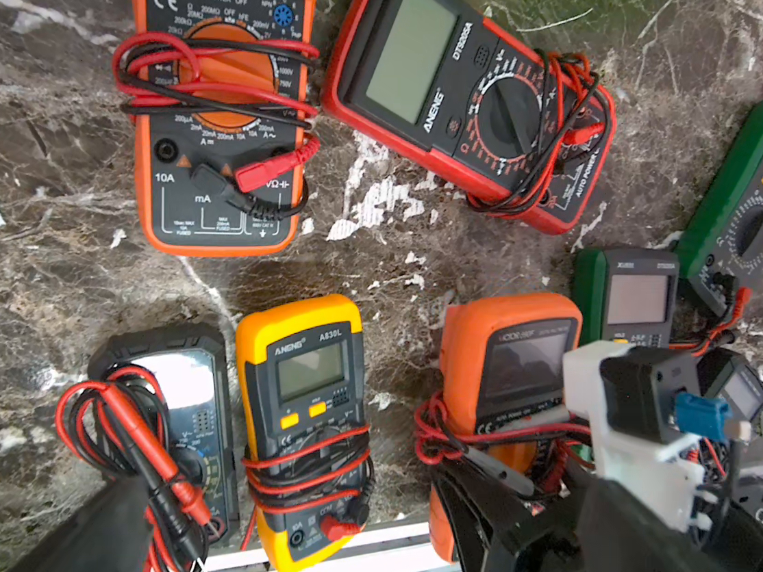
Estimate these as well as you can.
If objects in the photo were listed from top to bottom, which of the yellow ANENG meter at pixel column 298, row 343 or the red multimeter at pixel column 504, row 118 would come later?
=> the yellow ANENG meter
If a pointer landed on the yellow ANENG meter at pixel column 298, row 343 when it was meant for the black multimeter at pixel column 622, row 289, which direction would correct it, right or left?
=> right
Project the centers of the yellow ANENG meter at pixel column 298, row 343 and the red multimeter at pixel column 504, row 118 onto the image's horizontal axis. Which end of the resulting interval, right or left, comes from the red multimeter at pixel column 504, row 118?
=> right
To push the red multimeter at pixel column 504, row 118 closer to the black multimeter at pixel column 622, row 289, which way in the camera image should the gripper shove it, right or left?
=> right
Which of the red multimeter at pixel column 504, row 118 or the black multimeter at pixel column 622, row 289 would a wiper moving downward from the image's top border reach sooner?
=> the red multimeter
